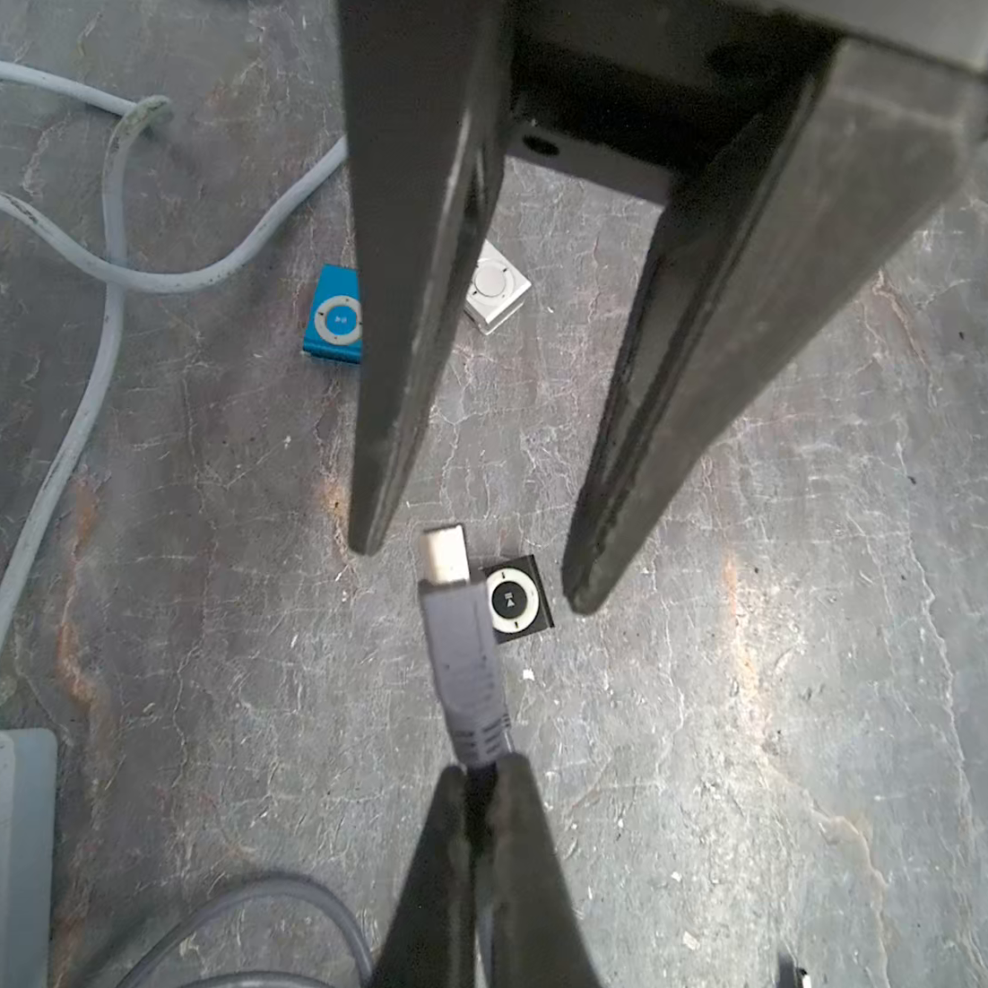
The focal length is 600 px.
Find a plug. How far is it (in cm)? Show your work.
Pixel: (463, 629)
Edges: (428, 653), (496, 642)
Apparent size = √((496 − 428)² + (653 − 642)²) = 69 px
Real size ≈ 1.0 cm
Depth = focal length × real size ÷ apparent size = 600 × 1.0 ÷ 69 = 8.7 cm
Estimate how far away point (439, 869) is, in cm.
7.2
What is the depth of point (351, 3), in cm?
7.1
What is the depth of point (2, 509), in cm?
24.3
